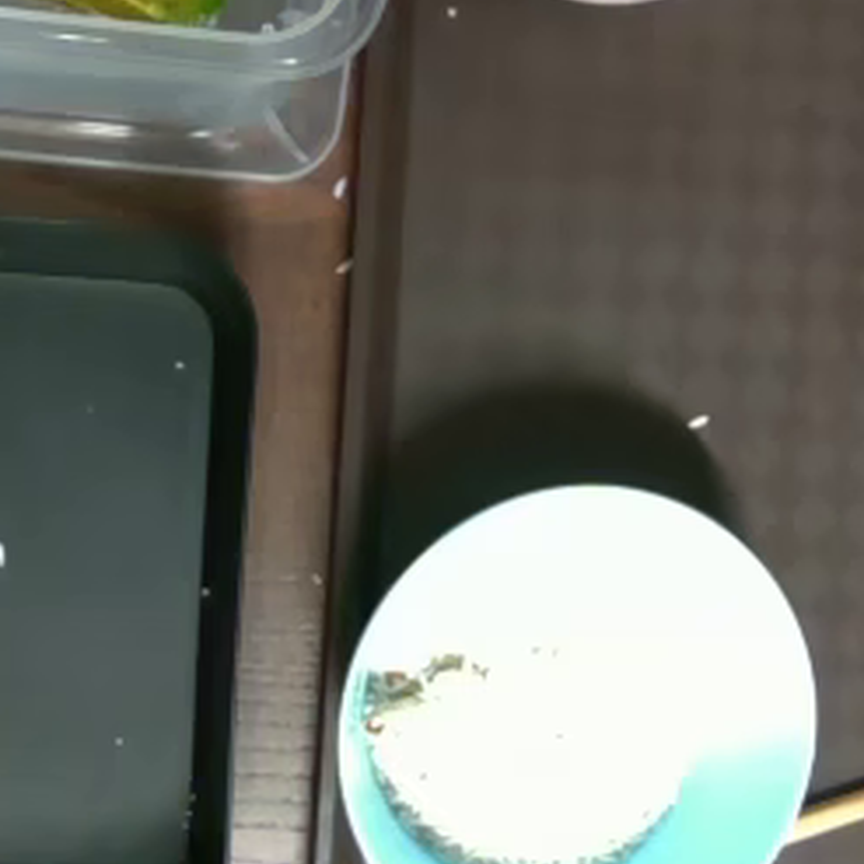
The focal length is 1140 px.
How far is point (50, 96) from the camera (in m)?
0.271
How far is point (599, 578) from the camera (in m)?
0.308
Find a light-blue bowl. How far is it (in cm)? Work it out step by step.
Location: (585, 557)
Edges: (368, 628), (784, 836)
Span in pixels = sqrt((784 - 368)^2 + (836 - 628)^2) = 465 px
Physical span: about 11.7 cm
Distance from the camera = focal length * physical span / span in pixels = 1140 * 11.7 / 465 = 28.7 cm
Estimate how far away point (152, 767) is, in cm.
30.2
